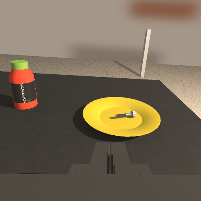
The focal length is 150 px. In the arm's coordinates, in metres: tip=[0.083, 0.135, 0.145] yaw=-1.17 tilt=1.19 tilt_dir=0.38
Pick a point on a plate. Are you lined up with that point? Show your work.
Plate: at (123, 125)
Where the gripper would land if it went straight down: (106, 192)
Error right in the picture: about 0.027 m
Error up in the picture: about 0.126 m
Picture right, in the arm's axes = (cos(yaw), sin(yaw)) = (cos(-1.17), sin(-1.17)) = (0.390, -0.921)
Picture up, in the arm's axes = (-sin(yaw), cos(yaw)) = (0.921, 0.390)
Move = error right * picture right + error up * picture up = 0.027 * (0.390, -0.921) + 0.126 * (0.921, 0.390) = (0.127, 0.024) m
New position = tip + move = (0.083, 0.135) + (0.127, 0.024) = (0.210, 0.159) m
Length of the move = sqrt(0.127^2 + 0.024^2) = 0.129 m
Lined up (within 0.02 m)? 0.129 >= 0.02, so no
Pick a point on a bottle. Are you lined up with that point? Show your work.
Bottle: at (22, 85)
Where the gripper would land if it went straight down: (106, 192)
Error right in the picture: about -0.175 m
Error up in the picture: about 0.172 m
Picture right, in the arm's axes = (cos(yaw), sin(yaw)) = (cos(-1.17), sin(-1.17)) = (0.390, -0.921)
Picture up, in the arm's axes = (-sin(yaw), cos(yaw)) = (0.921, 0.390)
Move = error right * picture right + error up * picture up = -0.175 * (0.390, -0.921) + 0.172 * (0.921, 0.390) = (0.090, 0.228) m
New position = tip + move = (0.083, 0.135) + (0.090, 0.228) = (0.173, 0.363) m
Length of the move = sqrt(0.090^2 + 0.228^2) = 0.245 m
Lined up (within 0.02 m)? 0.245 >= 0.02, so no
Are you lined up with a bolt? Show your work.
Bolt: at (131, 114)
Where the gripper would land if it went straight down: (106, 192)
Error right in the picture: about 0.045 m
Error up in the picture: about 0.155 m
Picture right, in the arm's axes = (cos(yaw), sin(yaw)) = (cos(-1.17), sin(-1.17)) = (0.390, -0.921)
Picture up, in the arm's axes = (-sin(yaw), cos(yaw)) = (0.921, 0.390)
Move = error right * picture right + error up * picture up = 0.045 * (0.390, -0.921) + 0.155 * (0.921, 0.390) = (0.160, 0.019) m
New position = tip + move = (0.083, 0.135) + (0.160, 0.019) = (0.243, 0.154) m
Length of the move = sqrt(0.160^2 + 0.019^2) = 0.161 m
Lined up (within 0.02 m)? 0.161 >= 0.02, so no
